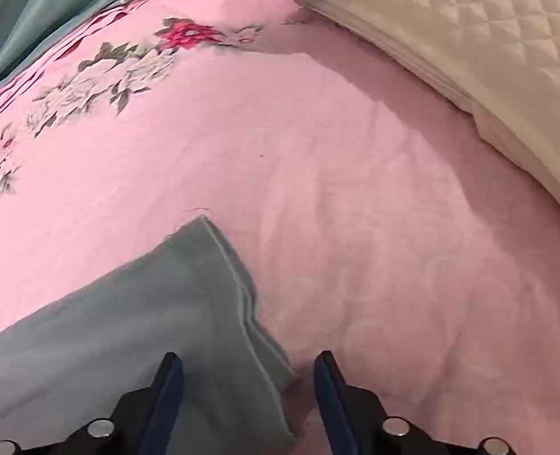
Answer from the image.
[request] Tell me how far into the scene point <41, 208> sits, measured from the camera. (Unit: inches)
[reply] around 9.0 in
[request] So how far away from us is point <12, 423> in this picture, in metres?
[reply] around 0.115 m
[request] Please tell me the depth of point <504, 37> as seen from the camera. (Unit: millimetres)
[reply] around 147 mm
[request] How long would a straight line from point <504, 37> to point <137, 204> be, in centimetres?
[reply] around 24.0 cm
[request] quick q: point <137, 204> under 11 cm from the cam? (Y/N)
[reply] N
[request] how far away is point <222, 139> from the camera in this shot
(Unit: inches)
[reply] around 8.6 in
